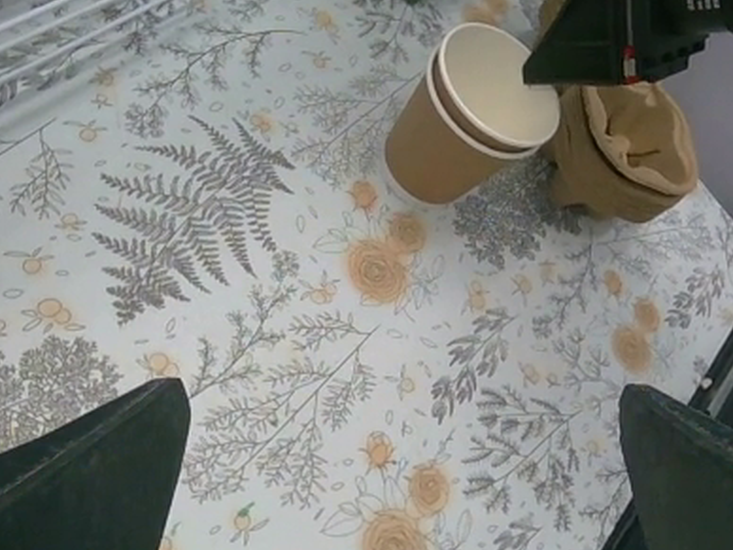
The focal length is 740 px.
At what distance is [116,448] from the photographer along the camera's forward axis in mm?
116

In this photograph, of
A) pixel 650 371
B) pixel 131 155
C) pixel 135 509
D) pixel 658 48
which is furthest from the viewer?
pixel 650 371

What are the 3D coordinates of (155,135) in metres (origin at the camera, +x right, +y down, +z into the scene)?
(-0.125, -0.083, 0.452)

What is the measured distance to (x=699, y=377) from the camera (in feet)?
1.915

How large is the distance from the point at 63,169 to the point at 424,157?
0.700 ft

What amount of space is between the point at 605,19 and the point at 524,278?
0.636ft

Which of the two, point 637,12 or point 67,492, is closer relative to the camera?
point 67,492

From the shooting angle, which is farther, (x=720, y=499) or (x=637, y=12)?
(x=637, y=12)

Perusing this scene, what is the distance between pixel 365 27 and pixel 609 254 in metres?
0.262

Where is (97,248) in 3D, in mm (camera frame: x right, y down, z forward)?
(-144, -14, 407)

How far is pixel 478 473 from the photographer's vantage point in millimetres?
453

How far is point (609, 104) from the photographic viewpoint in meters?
0.569

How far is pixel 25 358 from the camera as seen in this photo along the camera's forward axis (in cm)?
36.7

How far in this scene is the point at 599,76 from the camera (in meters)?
0.428

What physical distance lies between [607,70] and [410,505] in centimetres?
27.5

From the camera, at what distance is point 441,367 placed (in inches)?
18.67

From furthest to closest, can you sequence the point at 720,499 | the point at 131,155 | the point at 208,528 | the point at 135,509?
the point at 131,155 → the point at 208,528 → the point at 135,509 → the point at 720,499

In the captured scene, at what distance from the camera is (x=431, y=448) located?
1.463 feet

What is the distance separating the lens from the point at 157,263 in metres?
0.418

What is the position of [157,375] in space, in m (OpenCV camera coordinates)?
(-0.109, 0.053, 0.392)

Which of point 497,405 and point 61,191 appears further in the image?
point 497,405

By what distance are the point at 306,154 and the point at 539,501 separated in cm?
27.3

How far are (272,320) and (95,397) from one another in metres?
0.107
